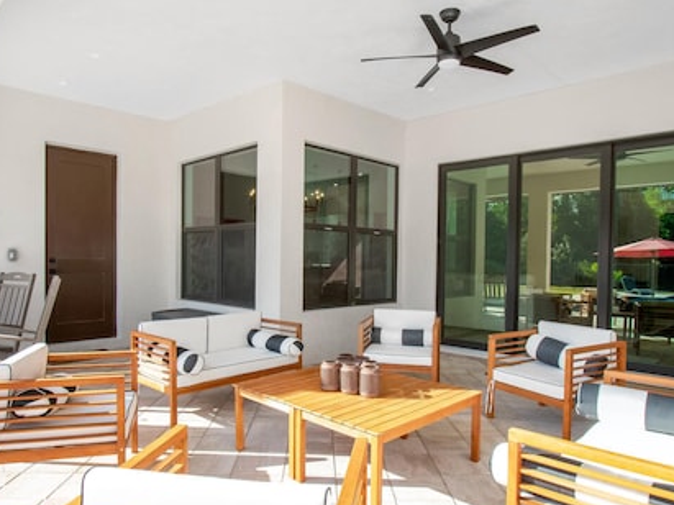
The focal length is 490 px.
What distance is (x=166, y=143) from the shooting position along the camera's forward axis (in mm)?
6782

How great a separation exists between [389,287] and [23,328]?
4.24 m

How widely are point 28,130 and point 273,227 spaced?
303 cm

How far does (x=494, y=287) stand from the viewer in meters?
5.94

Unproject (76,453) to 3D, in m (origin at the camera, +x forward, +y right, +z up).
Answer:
(2.42, -1.27, -0.98)

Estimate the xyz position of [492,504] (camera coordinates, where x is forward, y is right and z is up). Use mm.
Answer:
(2467, 792, -1273)

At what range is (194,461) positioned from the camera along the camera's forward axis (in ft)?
9.54

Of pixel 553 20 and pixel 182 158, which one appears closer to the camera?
pixel 553 20

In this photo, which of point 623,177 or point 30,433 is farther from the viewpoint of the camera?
point 623,177

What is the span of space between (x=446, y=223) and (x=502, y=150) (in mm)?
1182

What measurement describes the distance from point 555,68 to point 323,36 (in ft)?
7.74

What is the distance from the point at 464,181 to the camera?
6.21 meters

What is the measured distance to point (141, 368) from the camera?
3.71 meters

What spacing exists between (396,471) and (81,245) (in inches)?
194

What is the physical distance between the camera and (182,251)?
21.9ft

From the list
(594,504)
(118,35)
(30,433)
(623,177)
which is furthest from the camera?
(623,177)

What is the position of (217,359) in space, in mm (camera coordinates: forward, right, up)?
(3859, -937, -843)

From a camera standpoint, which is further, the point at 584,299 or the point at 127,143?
the point at 127,143

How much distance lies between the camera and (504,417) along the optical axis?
12.5ft

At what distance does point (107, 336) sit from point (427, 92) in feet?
16.2

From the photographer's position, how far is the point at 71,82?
17.2ft

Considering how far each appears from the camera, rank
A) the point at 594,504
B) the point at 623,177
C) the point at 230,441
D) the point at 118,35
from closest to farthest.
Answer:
the point at 594,504
the point at 230,441
the point at 118,35
the point at 623,177

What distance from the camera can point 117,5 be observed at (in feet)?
11.7
